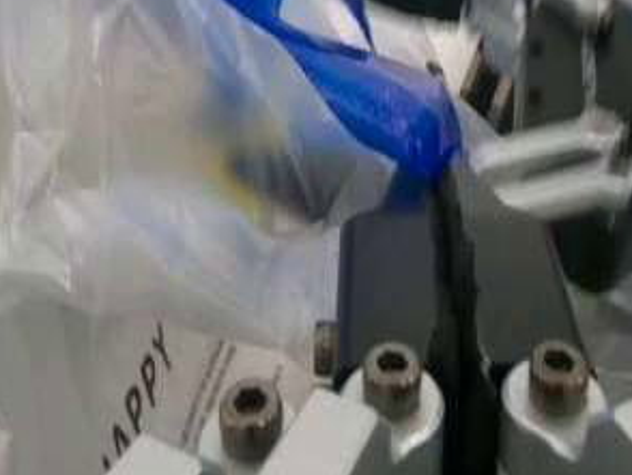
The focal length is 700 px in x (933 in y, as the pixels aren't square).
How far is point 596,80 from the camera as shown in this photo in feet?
0.694

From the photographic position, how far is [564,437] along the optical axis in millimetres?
84

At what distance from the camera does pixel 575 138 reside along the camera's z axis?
7.87 inches

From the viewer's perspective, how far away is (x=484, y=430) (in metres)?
0.094

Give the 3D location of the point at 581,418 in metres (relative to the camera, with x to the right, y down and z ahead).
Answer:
(0.033, 0.017, 0.086)

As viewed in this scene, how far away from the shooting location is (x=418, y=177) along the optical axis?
0.444 feet

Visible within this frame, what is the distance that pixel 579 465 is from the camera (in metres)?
0.081

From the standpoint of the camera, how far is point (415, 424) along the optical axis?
0.288 ft

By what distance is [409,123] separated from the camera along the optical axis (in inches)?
5.32

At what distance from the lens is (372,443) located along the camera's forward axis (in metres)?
0.079

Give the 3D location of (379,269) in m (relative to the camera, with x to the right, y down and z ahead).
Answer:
(0.010, 0.004, 0.109)

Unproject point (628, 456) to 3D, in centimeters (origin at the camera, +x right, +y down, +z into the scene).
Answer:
(3.3, 1.7, 7.3)

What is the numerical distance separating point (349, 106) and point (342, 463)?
0.074 metres
